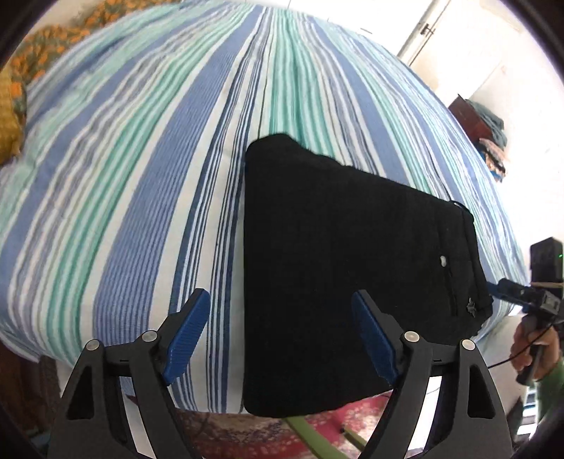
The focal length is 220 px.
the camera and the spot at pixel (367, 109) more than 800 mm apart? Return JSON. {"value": false}
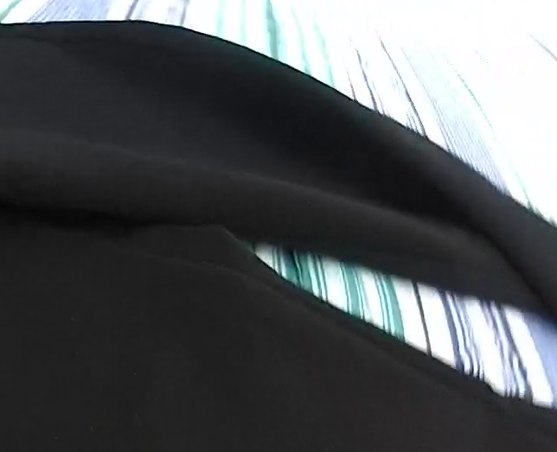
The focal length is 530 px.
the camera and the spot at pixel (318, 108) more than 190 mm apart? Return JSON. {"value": true}
